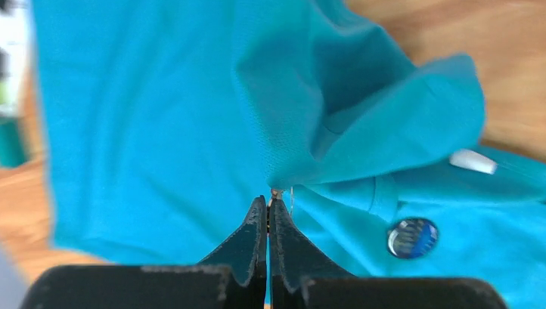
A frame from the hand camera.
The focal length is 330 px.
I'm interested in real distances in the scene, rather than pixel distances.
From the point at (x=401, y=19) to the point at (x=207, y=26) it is 144 mm.
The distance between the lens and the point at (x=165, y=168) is 325 mm.
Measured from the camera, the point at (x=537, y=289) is 263 mm away.
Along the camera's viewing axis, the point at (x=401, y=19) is 227 mm out.
